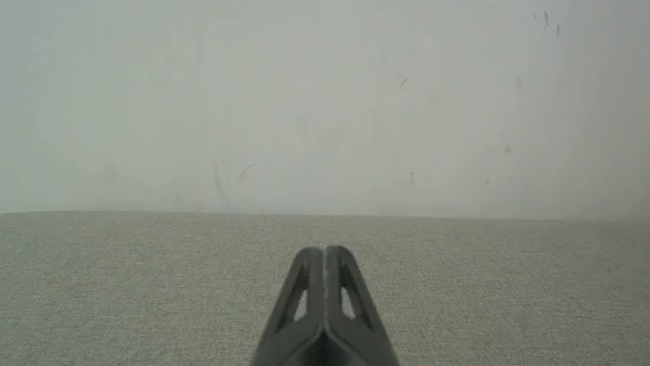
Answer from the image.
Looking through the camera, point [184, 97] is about 58.4 cm away.
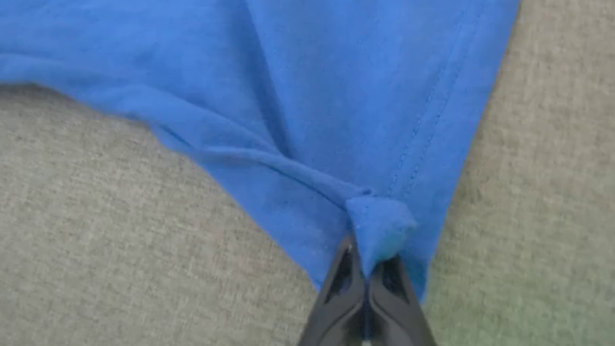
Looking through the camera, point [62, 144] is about 15.5 cm away.
